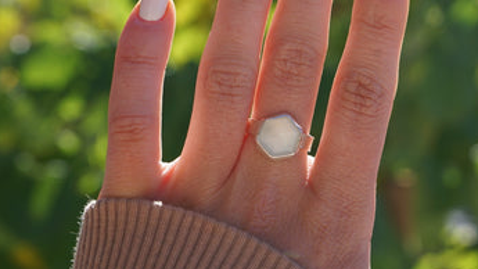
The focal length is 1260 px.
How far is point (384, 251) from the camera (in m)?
0.49
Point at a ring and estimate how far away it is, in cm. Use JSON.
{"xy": [279, 136], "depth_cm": 37.0}
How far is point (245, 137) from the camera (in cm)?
37.8
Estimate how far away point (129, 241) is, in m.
0.36
